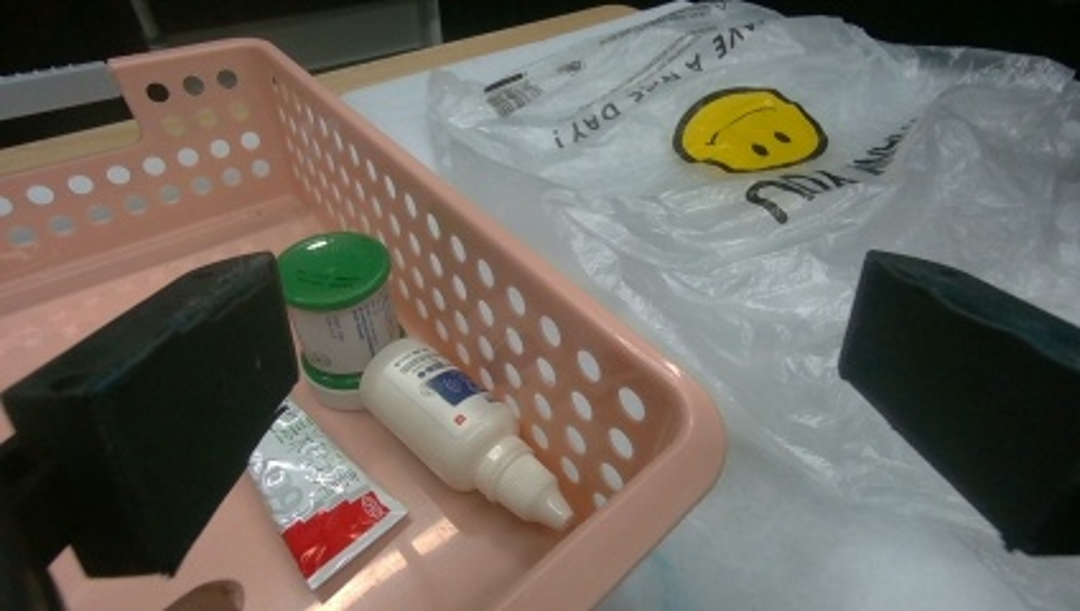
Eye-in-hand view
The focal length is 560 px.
Q: I need the actual distance from the pink perforated basket at (255, 169) to the white dropper bottle at (429, 403), not the on-screen one.
A: ~19.5 centimetres
Q: Grasp planning: width of the white dropper bottle?
A: ~2.8 centimetres
Q: The white dropper bottle, length end to end?
A: ~8.1 centimetres
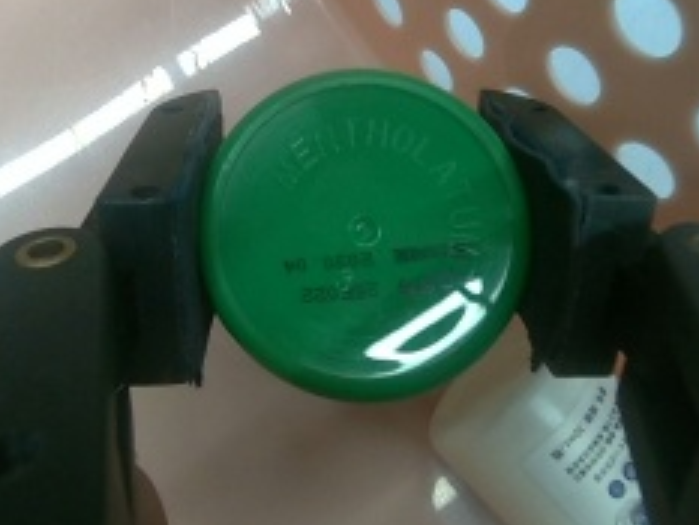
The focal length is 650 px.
Q: I need the actual distance from the white bottle at (523, 427) to the green round cap at (364, 232), not the on-screen one.
A: ~4.8 centimetres
Q: Grasp planning: width of the green round cap?
A: ~3.7 centimetres
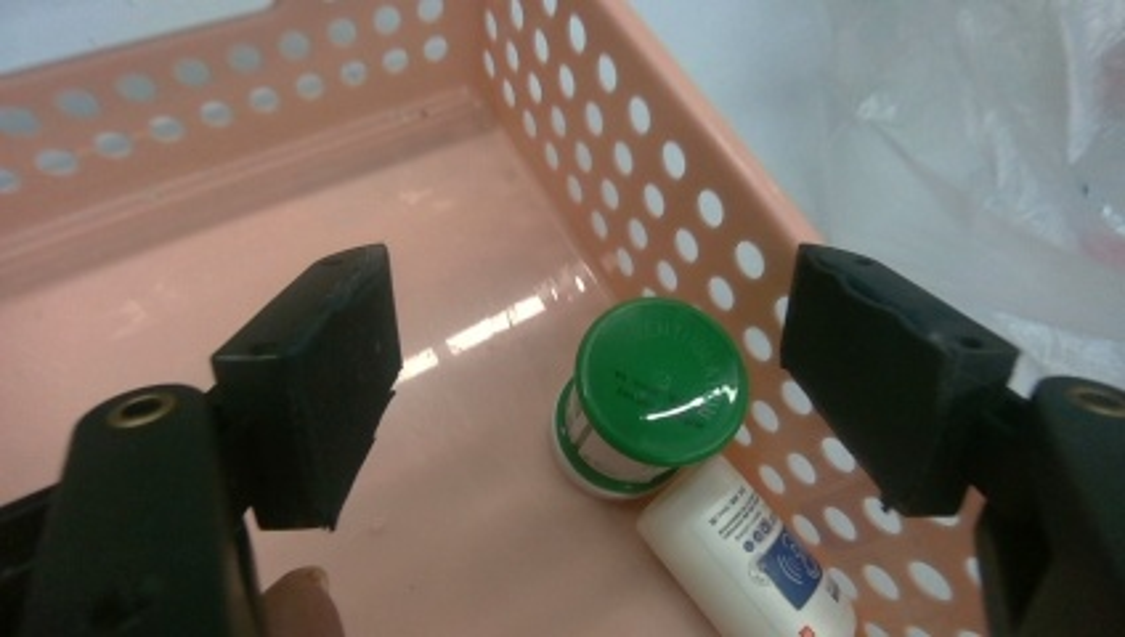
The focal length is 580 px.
Q: I need the actual distance from the green round cap at (661, 380) to the white bottle at (762, 590), not the on-screen one.
A: ~5.7 centimetres
